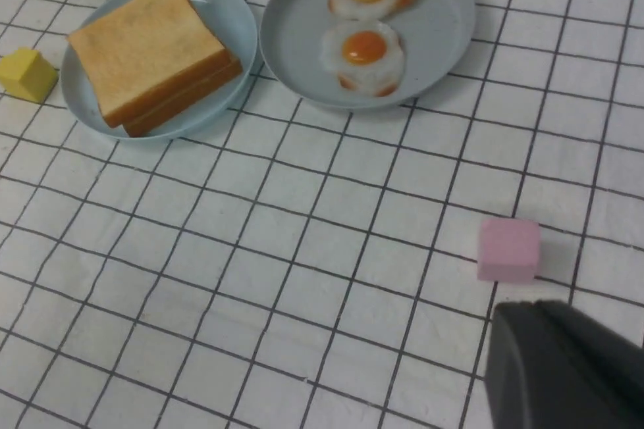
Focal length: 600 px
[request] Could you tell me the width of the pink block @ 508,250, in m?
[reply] Roughly 0.037 meters.
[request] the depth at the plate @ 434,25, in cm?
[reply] Roughly 53.1 centimeters.
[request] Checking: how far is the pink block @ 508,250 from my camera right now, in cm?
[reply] Roughly 39.1 centimeters.
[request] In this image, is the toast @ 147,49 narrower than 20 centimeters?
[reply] Yes.
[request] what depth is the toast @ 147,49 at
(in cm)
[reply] Roughly 52.2 centimeters.
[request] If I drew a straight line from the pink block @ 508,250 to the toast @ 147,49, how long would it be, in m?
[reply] Roughly 0.340 meters.
